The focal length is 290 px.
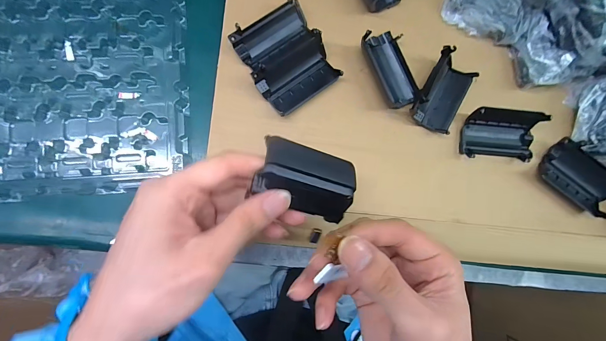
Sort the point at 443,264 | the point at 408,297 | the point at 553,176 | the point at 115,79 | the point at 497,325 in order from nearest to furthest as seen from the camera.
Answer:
1. the point at 408,297
2. the point at 443,264
3. the point at 115,79
4. the point at 553,176
5. the point at 497,325

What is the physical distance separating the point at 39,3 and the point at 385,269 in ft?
1.192

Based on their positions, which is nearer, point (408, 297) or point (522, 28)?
point (408, 297)

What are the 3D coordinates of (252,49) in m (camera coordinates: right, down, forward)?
(-0.046, -0.111, 0.266)

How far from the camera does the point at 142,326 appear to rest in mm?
146

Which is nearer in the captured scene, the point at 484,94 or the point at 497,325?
the point at 484,94

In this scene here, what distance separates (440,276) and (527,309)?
0.973 ft

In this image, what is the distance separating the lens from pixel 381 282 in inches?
5.94

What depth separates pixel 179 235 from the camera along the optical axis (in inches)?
6.27

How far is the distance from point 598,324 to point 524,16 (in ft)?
1.014

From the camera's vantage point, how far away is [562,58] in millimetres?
266

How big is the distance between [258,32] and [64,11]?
180mm

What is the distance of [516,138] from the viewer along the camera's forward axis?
290mm

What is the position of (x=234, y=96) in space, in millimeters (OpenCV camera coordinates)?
(-64, -69, 269)

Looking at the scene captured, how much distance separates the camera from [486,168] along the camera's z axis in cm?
29.0

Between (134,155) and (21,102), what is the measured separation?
0.352 feet

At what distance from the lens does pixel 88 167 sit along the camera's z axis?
0.257 m

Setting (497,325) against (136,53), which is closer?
(136,53)

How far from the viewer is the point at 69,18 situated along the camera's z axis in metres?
0.267

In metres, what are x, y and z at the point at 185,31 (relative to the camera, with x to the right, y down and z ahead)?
(-0.113, -0.133, 0.278)

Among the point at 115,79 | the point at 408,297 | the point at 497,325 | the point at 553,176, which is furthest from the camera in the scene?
the point at 497,325

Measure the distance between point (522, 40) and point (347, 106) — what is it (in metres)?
0.185

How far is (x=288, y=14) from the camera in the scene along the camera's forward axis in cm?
26.7
